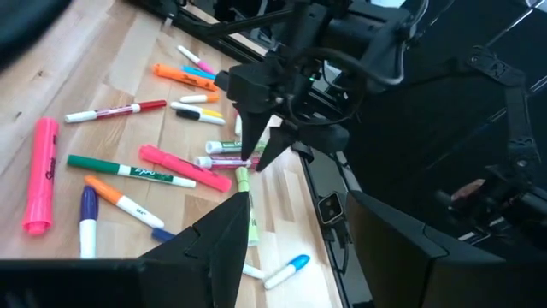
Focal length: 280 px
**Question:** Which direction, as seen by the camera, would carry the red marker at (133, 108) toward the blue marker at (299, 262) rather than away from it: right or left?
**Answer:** Right

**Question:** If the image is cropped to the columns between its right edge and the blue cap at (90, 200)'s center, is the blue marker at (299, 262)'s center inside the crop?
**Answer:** Yes

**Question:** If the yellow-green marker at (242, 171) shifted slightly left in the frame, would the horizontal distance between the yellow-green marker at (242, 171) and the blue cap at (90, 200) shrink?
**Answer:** Yes

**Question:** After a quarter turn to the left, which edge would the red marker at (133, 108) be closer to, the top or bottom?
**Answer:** Bottom

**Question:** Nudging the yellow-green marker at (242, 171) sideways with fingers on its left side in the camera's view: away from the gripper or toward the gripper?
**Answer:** Toward the gripper

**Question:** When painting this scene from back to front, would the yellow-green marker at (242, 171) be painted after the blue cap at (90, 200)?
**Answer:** No

